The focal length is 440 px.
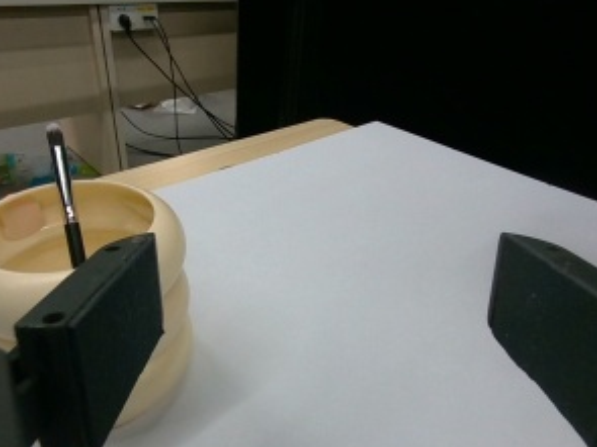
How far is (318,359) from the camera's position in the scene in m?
0.268

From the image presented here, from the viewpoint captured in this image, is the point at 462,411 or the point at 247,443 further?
the point at 462,411

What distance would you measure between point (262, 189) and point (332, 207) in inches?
2.96

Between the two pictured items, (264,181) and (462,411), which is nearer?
(462,411)

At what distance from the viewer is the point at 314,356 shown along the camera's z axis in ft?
0.882

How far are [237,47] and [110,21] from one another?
0.406 metres

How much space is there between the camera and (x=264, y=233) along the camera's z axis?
37.8 centimetres

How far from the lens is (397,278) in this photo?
34.2cm

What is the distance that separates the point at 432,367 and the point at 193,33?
1.560 metres

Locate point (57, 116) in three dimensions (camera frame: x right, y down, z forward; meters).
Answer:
(-0.790, -0.352, 1.425)

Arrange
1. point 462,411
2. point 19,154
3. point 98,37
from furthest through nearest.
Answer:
point 19,154
point 98,37
point 462,411

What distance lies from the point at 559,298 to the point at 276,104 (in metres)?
1.466

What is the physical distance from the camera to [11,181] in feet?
5.491

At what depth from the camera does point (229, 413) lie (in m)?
0.231

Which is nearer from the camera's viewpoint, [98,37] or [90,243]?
[90,243]

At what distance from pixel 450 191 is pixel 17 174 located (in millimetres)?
1766

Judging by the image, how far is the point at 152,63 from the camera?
1.519 meters

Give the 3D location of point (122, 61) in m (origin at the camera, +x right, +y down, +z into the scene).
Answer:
(-0.587, -0.540, 1.454)

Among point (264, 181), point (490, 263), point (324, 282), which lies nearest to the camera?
point (324, 282)

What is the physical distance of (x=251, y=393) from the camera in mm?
243

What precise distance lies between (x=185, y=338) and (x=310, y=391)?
0.251 ft

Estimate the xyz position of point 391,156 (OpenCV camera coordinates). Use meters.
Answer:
(0.114, -0.082, 0.542)

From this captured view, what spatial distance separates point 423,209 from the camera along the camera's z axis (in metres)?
0.438
